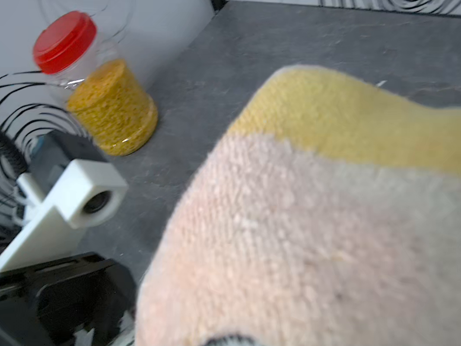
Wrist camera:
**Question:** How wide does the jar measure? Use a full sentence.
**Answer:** To fit around the jar, the fingers should spread 0.122 m.

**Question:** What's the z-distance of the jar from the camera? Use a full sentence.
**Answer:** Looking through the camera, the jar is about 0.472 m away.

